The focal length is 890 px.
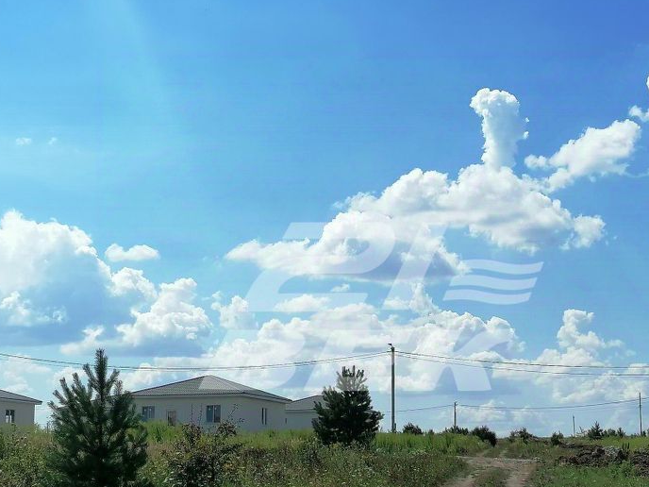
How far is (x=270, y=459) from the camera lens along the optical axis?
24.5 meters

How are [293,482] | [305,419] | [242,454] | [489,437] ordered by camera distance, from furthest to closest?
[305,419], [489,437], [242,454], [293,482]

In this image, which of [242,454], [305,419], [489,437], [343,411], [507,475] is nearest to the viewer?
[242,454]

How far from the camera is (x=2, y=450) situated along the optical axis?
2567cm

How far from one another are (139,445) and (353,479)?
483cm

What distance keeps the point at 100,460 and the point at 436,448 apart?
1100 inches

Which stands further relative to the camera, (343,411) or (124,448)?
(343,411)

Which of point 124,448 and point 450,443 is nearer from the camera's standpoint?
point 124,448

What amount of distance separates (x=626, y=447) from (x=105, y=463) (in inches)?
1421

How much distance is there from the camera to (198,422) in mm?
60452

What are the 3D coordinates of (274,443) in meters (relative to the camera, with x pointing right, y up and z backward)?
(-2.07, -8.49, -38.28)

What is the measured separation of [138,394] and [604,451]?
112 ft

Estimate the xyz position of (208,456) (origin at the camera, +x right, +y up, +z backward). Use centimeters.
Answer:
(-253, -470, -1998)

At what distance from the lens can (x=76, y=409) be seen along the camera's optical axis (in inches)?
794

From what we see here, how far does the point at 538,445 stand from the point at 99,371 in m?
39.0

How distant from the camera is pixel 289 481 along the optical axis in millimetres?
19333

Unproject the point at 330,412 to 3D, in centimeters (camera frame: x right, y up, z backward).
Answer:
(29, -725, -3828)

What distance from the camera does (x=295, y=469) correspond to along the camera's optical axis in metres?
21.4

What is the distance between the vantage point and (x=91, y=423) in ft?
65.6

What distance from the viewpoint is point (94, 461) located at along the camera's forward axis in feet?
64.7

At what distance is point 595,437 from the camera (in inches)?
2701

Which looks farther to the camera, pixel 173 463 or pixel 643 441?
pixel 643 441

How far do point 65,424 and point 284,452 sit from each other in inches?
324
